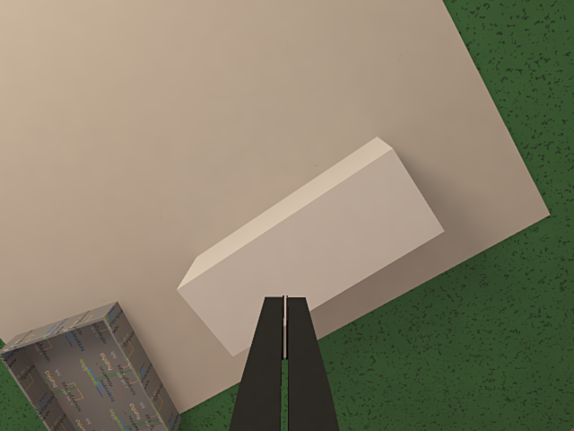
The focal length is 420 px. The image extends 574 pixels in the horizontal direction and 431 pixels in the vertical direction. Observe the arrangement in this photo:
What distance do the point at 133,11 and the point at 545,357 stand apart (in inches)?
15.87

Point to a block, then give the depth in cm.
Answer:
[311,243], 26.1 cm

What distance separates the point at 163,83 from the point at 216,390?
0.25 meters

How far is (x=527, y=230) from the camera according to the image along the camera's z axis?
12.24 inches

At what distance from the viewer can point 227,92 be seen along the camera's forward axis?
0.945 ft

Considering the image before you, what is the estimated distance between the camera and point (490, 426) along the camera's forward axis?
36.5 cm

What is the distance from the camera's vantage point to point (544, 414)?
0.36 metres

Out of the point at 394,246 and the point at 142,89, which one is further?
the point at 142,89

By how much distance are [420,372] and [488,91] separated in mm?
226

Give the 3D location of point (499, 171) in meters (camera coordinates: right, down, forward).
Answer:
(0.149, -0.031, 0.297)

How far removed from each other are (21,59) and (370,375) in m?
0.35

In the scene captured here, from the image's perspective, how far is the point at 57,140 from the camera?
0.993 feet

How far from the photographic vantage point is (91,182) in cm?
31.1

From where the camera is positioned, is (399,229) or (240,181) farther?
(240,181)

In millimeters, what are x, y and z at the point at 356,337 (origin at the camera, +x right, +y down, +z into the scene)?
(57, 99, 344)

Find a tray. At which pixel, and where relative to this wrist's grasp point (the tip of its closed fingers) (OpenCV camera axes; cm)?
(90,375), offset (-16.7, 9.5, 18.3)

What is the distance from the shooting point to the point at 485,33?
272 mm

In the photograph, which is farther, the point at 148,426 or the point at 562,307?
the point at 148,426

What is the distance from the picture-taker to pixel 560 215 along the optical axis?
1.006 feet
